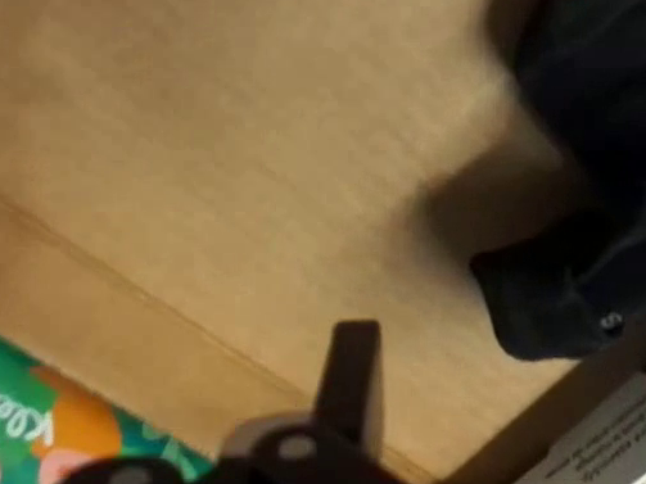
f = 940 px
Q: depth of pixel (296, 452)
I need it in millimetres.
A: Approx. 114 millimetres
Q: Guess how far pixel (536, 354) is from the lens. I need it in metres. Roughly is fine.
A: Approx. 0.26 metres
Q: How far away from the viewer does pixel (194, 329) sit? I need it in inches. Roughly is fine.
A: Approx. 12 inches
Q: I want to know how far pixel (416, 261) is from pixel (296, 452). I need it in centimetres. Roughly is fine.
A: Approx. 18 centimetres
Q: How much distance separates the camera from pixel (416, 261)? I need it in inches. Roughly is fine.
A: Approx. 11 inches
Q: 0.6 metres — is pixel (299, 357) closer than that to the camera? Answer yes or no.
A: Yes
